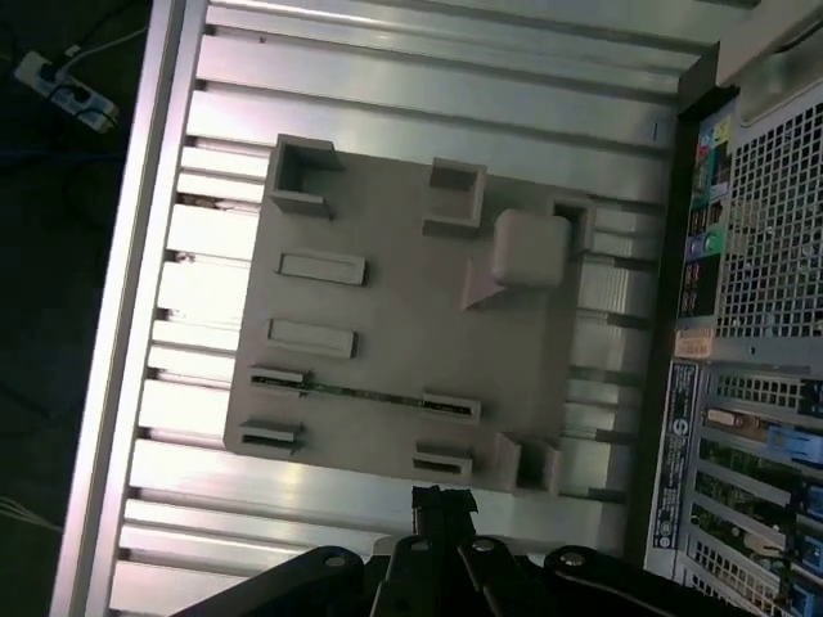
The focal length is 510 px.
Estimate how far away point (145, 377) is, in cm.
33.9
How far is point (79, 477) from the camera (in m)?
0.331
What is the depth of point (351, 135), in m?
0.346
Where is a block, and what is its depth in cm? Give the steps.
Location: (287, 334)
Opposite edges: (269, 332), (354, 346)
Apparent span = sqrt((354 - 269)^2 + (346 - 332)^2) = 86 px
True span ≈ 5.5 cm
Depth = focal length * true span / apparent span = 510 * 5.5 / 86 = 32.6 cm
